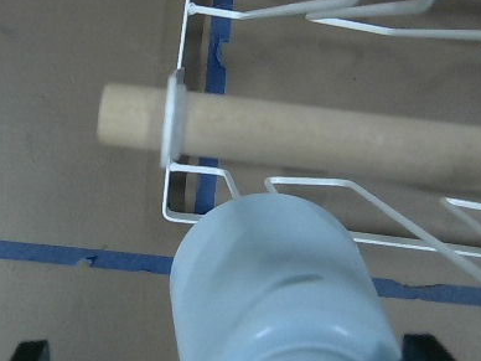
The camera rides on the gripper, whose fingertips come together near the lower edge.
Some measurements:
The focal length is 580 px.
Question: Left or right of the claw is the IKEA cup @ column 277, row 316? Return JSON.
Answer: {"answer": "right"}

